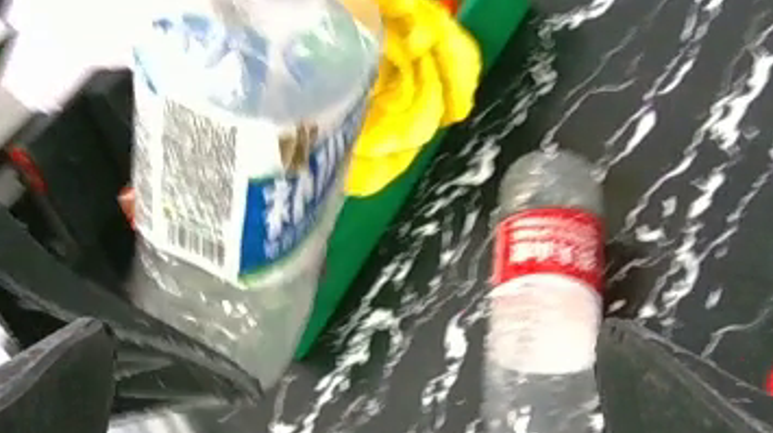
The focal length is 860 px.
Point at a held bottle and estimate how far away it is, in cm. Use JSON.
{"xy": [242, 133], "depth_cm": 23.6}
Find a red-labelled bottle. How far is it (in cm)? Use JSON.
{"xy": [547, 288], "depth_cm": 49.1}
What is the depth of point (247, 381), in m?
0.318
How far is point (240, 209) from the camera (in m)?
0.259
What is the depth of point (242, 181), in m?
0.250
